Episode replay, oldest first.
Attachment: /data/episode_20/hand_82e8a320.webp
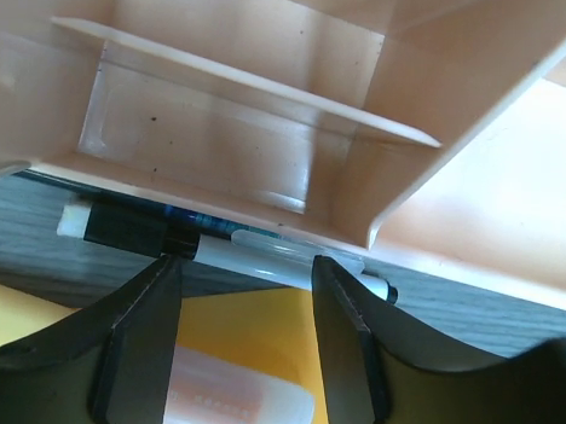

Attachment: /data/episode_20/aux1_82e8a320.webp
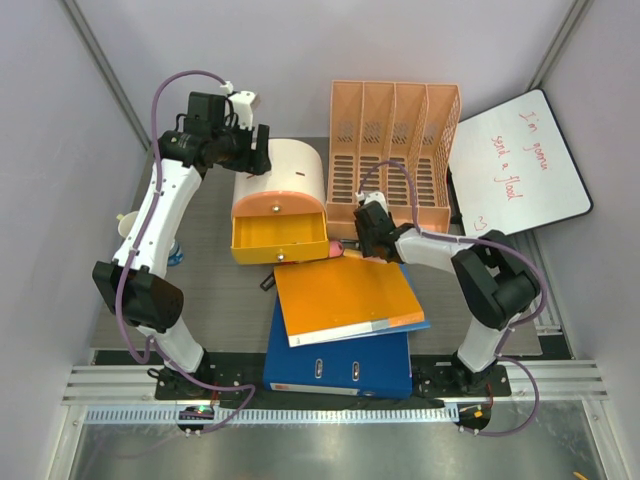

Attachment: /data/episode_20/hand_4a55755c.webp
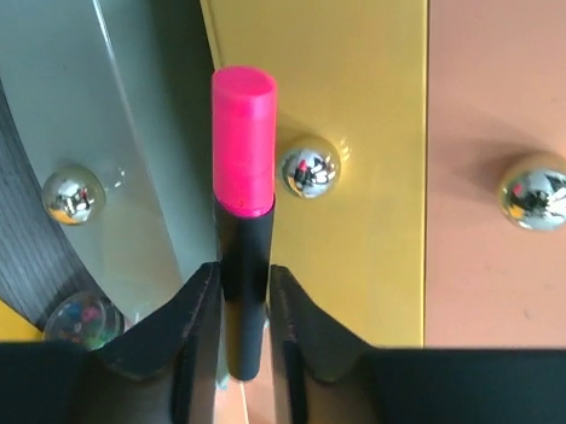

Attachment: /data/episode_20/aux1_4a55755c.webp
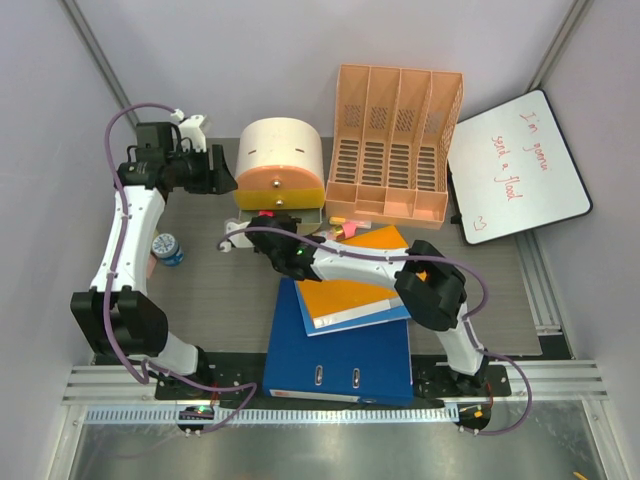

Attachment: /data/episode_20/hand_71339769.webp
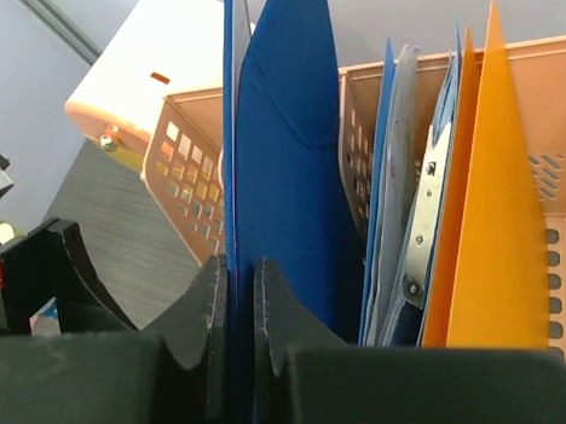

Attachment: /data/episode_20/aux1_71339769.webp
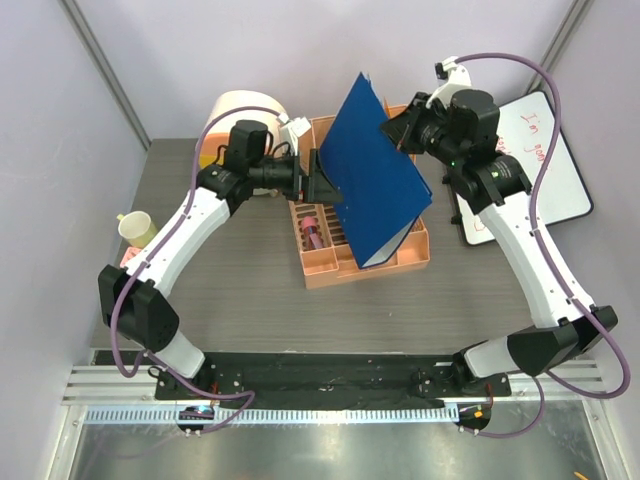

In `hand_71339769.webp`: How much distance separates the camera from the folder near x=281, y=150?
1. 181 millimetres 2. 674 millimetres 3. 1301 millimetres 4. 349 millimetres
1
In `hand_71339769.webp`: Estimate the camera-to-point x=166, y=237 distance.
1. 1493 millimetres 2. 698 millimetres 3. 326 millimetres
2
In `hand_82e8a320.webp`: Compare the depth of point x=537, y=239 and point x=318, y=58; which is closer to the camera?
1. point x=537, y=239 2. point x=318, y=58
2
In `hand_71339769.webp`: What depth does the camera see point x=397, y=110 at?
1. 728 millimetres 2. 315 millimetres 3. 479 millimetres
2
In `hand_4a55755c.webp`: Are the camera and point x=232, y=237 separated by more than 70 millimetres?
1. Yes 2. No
1
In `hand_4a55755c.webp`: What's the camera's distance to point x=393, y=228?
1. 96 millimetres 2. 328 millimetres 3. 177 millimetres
3
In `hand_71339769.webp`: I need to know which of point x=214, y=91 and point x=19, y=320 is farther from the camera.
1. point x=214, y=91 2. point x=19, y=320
1
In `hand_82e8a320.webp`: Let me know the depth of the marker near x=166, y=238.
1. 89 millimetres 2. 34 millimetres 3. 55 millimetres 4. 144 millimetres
4
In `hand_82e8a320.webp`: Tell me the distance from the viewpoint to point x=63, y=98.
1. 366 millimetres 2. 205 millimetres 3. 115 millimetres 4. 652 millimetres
3
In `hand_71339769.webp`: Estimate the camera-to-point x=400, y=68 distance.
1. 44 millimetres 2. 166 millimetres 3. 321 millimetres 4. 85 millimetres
3
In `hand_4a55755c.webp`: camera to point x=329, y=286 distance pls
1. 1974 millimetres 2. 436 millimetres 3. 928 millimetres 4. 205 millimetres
4
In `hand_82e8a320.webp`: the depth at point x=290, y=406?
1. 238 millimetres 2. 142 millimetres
2
